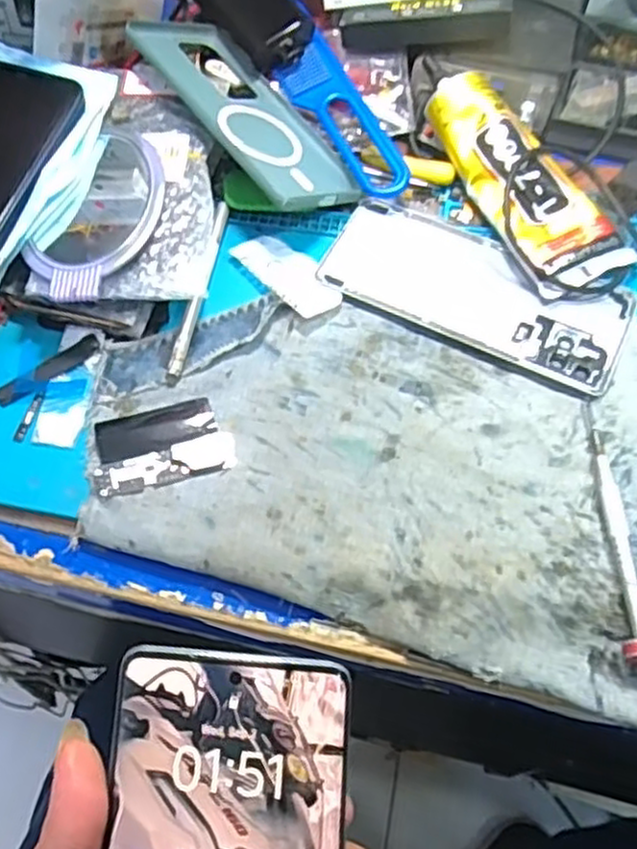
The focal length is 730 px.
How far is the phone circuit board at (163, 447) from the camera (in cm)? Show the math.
Opposite edges: (90, 477), (235, 441)
True span ≈ 7.4 cm
Apparent span = sqrt((235 - 90)^2 + (477 - 441)^2) = 149 px
Depth = focal length * true span / apparent span = 730 * 7.4 / 149 = 36.3 cm
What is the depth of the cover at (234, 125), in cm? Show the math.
Opposite edges: (161, 22), (329, 207)
True span ≈ 15.1 cm
Apparent span = sqrt((329 - 161)^2 + (207 - 22)^2) = 250 px
Depth = focal length * true span / apparent span = 730 * 15.1 / 250 = 44.1 cm
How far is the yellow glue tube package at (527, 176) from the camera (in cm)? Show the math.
Opposite edges: (448, 76), (606, 291)
True span ≈ 14.9 cm
Apparent span = sqrt((606 - 448)^2 + (291 - 76)^2) = 267 px
Depth = focal length * true span / apparent span = 730 * 14.9 / 267 = 40.7 cm
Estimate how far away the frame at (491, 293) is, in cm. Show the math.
Opposite edges: (336, 238), (618, 356)
True span ≈ 16.6 cm
Apparent span = sqrt((618 - 336)^2 + (356 - 238)^2) = 306 px
Depth = focal length * true span / apparent span = 730 * 16.6 / 306 = 39.6 cm
